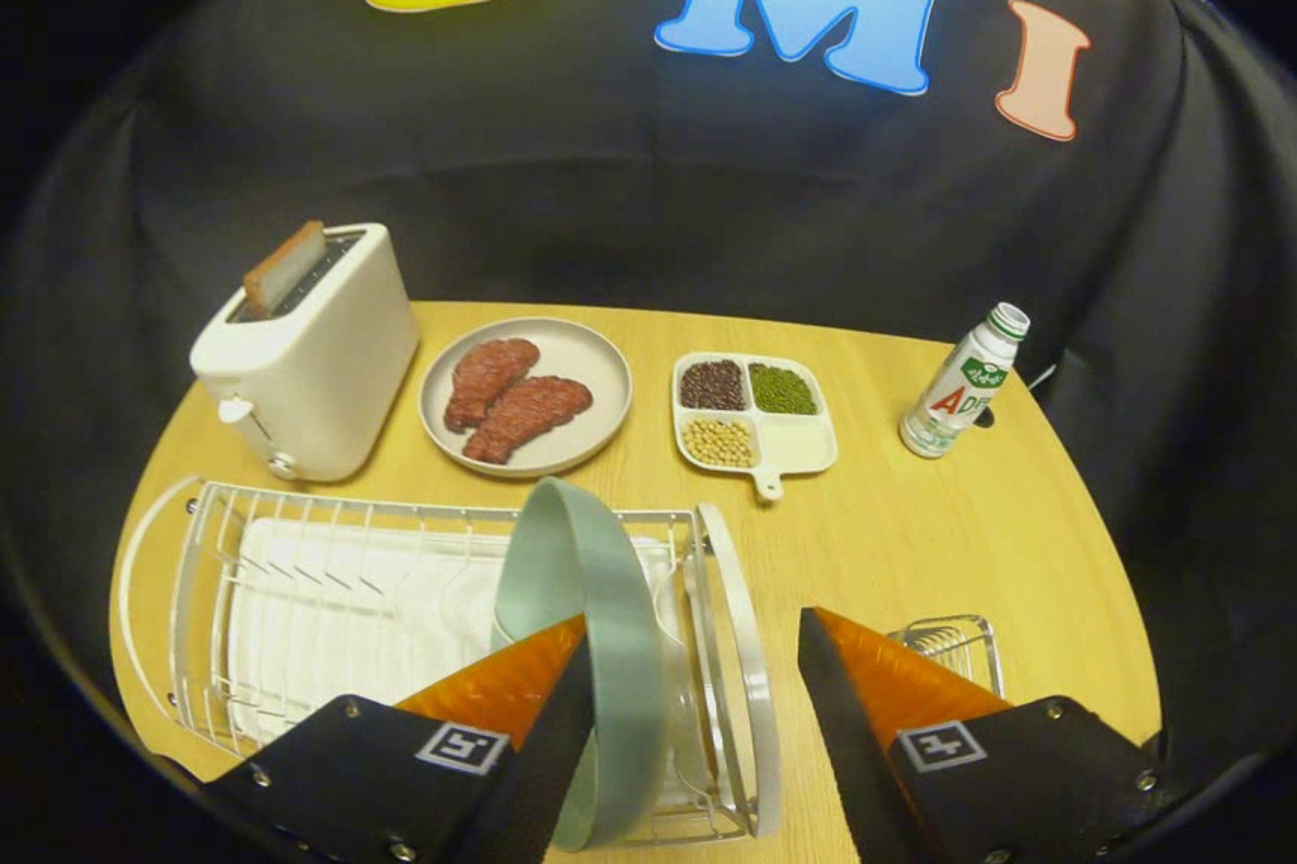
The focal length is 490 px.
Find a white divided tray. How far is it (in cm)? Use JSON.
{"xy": [798, 444], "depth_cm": 44.9}
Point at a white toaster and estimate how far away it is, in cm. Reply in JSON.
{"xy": [315, 353], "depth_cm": 27.4}
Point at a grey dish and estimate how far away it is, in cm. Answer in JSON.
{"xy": [602, 383], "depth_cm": 46.4}
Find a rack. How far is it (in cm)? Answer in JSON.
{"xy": [337, 617], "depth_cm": 26.3}
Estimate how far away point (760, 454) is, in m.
0.427
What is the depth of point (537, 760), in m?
0.070
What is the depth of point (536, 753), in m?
0.071
